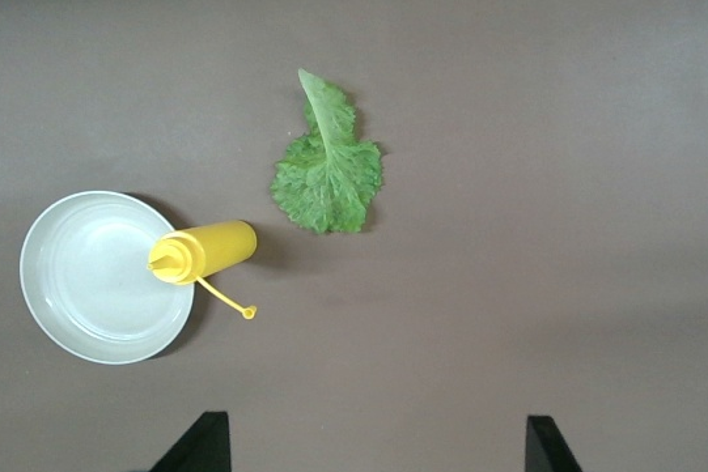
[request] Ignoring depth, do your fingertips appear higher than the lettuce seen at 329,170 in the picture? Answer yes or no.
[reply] No
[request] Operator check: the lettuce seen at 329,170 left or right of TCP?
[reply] Left
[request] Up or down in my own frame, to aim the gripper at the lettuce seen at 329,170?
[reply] Up
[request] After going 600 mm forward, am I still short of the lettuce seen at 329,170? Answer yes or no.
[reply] No
